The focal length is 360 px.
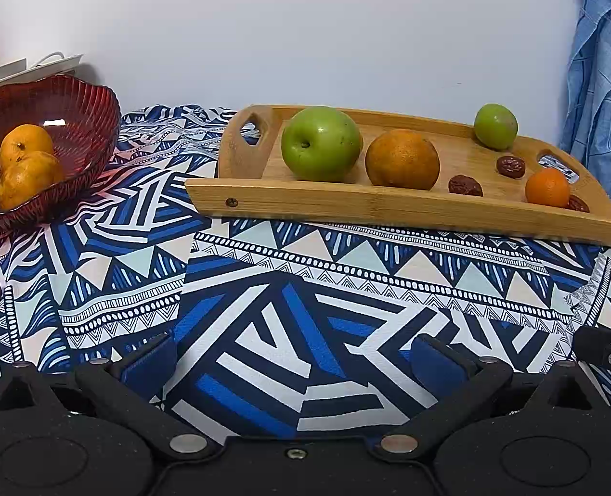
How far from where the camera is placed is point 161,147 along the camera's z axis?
378 mm

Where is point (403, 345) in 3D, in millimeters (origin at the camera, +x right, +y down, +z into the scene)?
(45, 45, 157)

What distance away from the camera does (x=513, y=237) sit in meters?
0.236

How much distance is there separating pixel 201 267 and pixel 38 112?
30.8 cm

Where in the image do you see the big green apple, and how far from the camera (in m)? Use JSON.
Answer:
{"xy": [320, 143], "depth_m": 0.232}

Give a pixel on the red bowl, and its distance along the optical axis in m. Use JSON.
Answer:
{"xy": [71, 104], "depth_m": 0.313}

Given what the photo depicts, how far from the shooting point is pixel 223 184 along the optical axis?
22.0cm

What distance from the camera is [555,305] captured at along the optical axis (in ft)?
0.583

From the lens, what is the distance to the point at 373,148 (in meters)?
0.229

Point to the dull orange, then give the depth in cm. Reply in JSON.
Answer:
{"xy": [402, 159], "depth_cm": 21.9}

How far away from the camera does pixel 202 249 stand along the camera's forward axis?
21.1 cm

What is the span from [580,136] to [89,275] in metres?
0.802

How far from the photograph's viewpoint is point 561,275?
7.90 inches

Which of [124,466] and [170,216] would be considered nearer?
[124,466]

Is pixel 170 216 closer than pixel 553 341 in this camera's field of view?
No

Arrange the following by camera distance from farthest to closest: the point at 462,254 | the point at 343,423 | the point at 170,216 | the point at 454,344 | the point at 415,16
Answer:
the point at 415,16
the point at 170,216
the point at 462,254
the point at 454,344
the point at 343,423

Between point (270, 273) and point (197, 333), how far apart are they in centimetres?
5.3

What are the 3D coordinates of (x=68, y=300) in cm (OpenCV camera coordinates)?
(-13.5, 3.0, 17.2)

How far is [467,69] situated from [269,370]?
62.4 centimetres

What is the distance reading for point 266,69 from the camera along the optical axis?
1.818 feet
